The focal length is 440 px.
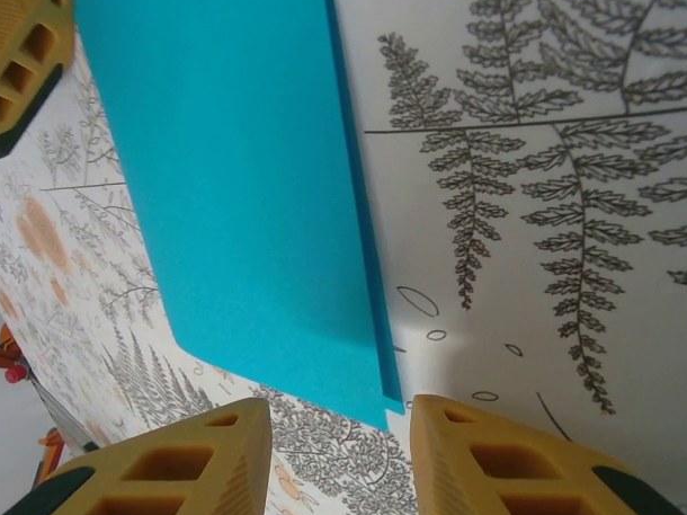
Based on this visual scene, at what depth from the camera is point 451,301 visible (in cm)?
8.5

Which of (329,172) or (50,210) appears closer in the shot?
(329,172)

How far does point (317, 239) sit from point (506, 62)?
0.177 ft

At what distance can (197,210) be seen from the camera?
129mm

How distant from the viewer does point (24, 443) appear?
0.643 meters

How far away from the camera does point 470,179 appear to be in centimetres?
7.2

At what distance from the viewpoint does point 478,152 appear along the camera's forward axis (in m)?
0.069

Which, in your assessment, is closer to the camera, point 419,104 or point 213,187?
point 419,104

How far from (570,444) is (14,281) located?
0.448 meters

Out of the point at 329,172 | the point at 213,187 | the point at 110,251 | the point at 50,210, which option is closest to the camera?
the point at 329,172

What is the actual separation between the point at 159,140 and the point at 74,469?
0.091 metres

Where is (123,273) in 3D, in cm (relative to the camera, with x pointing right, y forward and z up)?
(-9.8, 19.5, -0.7)

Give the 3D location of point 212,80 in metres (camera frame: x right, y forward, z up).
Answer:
(-0.030, 0.101, 0.041)

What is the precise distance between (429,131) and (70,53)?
125 mm

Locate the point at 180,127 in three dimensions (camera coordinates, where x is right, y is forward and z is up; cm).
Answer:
(-4.3, 11.7, 3.4)

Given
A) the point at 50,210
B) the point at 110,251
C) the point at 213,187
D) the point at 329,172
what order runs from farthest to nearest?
the point at 50,210
the point at 110,251
the point at 213,187
the point at 329,172

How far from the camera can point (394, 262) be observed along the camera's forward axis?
90 millimetres

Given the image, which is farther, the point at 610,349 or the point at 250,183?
the point at 250,183

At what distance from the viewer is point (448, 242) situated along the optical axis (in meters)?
0.080

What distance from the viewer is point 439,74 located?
0.223ft

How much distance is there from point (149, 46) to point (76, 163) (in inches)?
3.51

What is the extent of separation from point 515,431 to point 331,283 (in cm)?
4.9

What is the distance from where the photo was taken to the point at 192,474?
74 millimetres
